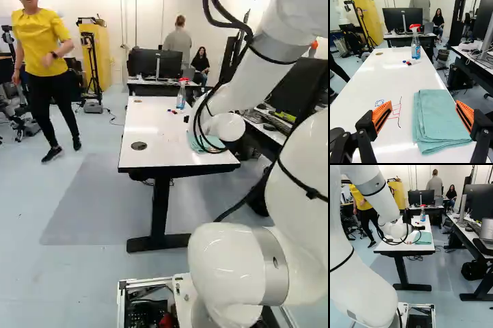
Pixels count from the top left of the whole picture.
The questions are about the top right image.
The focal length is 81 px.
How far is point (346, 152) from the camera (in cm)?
8.9
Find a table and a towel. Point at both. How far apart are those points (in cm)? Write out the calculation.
Table: pixel (376, 85), depth ≈ 49.3 cm
Towel: pixel (438, 117), depth ≈ 31.6 cm
Gap across the image ≈ 36.8 cm
Depth gap = 49.3 − 31.6 = 17.7 cm
Straight-line distance = √(gap across the image² + depth gap²) = √(36.8² + 17.7²) = 40.8 cm
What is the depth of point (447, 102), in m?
0.375
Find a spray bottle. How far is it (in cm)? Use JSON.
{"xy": [415, 49], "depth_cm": 70.0}
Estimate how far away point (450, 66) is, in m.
1.466
